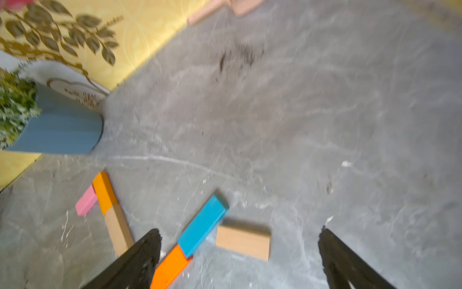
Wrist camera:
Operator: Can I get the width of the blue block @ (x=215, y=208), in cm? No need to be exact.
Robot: Just about 3 cm.
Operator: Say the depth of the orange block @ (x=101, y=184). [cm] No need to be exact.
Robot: Approximately 34 cm.
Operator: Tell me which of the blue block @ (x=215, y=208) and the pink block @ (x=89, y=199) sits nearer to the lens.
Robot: It's the blue block.
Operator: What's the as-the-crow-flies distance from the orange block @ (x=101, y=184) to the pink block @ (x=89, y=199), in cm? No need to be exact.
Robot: Somewhere around 5 cm.
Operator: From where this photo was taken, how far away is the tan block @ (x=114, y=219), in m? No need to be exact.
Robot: It's 0.31 m away.
